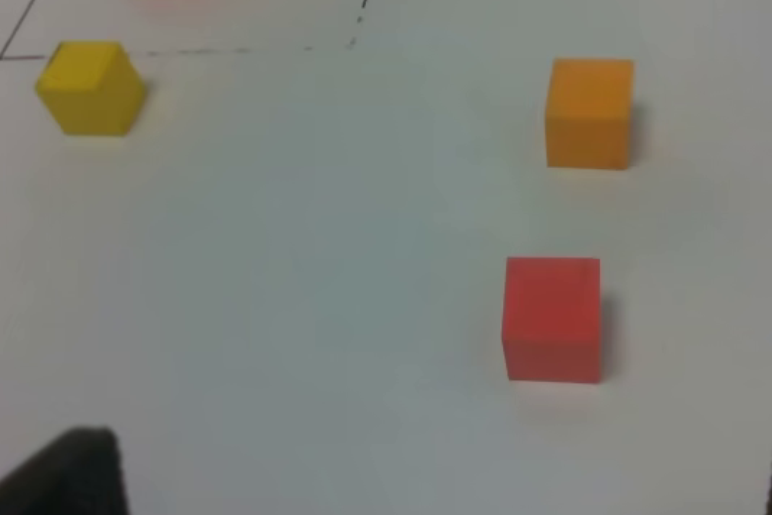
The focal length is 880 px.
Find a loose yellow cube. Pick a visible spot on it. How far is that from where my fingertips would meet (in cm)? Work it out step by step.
Where the fingertips would meet: pixel (429, 456), depth ≈ 12.0 cm
Loose yellow cube: pixel (90, 87), depth ≈ 49.9 cm
Ahead = object depth − fingertip depth = 49.9 − 12.0 = 37.9 cm
Right of the fingertips ≈ -18.3 cm
Down from the fingertips ≈ -11.4 cm
Distance = √(ahead² + right² + down²) = √(37.9² + (-18.3)² + (-11.4)²) = 43.6 cm
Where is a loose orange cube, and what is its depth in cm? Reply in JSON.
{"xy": [590, 112], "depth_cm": 42.9}
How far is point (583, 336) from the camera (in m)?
0.36
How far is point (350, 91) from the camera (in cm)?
52.3
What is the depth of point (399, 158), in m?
0.48
